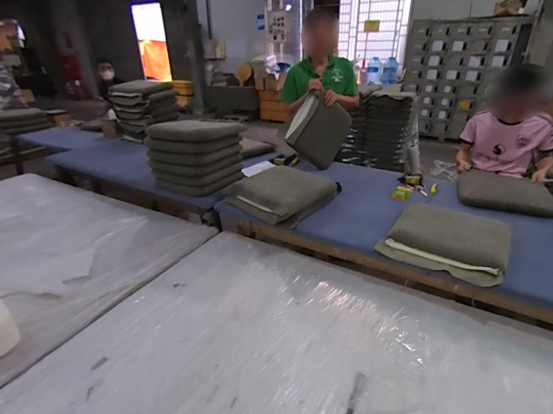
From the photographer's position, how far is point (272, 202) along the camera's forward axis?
1.480 m

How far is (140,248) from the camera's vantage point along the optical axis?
1584mm

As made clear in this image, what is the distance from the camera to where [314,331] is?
1089 millimetres

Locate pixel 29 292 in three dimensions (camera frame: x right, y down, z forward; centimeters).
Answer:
(-101.6, 35.2, 132.3)

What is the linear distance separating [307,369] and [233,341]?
0.268 meters

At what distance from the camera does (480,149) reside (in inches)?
81.87

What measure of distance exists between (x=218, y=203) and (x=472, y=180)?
1464 mm

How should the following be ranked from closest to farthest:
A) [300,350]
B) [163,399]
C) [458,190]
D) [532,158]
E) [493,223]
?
[163,399], [300,350], [493,223], [458,190], [532,158]

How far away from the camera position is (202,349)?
1039 mm

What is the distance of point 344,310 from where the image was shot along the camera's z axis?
117.8 cm

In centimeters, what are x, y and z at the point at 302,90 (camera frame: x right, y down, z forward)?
(18.1, -79.4, 214.9)

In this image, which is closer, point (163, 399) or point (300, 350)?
point (163, 399)

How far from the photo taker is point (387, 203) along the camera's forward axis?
1.823 metres

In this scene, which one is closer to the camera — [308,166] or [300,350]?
[300,350]

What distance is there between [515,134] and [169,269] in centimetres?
217.4

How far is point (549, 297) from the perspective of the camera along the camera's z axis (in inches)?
46.95

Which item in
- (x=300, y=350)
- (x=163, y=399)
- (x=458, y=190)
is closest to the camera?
(x=163, y=399)

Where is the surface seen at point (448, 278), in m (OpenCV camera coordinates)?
(0.679, 0.284, 1.203)

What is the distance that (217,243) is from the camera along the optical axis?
5.278ft

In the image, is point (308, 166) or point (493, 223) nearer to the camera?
point (493, 223)

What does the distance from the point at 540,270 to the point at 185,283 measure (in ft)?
4.920

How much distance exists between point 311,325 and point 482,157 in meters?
1.774

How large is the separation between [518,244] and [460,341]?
68.5 cm
